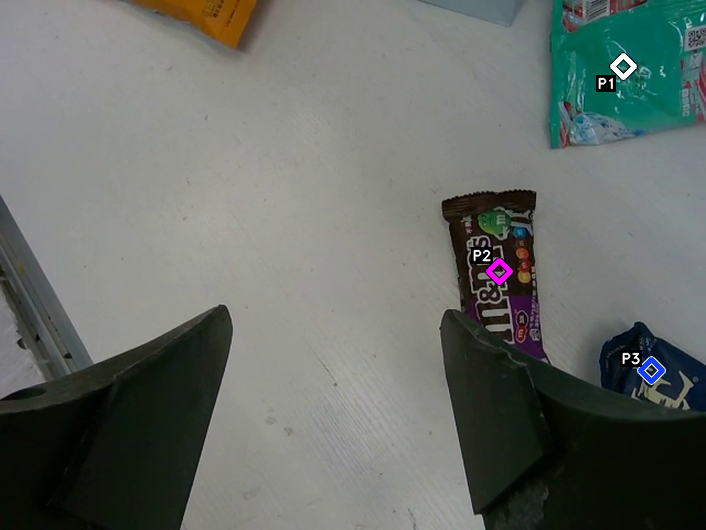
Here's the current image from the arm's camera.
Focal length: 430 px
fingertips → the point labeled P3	20.8 cm
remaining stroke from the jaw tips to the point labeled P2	9.3 cm
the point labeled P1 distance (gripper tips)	26.2 cm
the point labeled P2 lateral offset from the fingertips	Right 9.9 cm
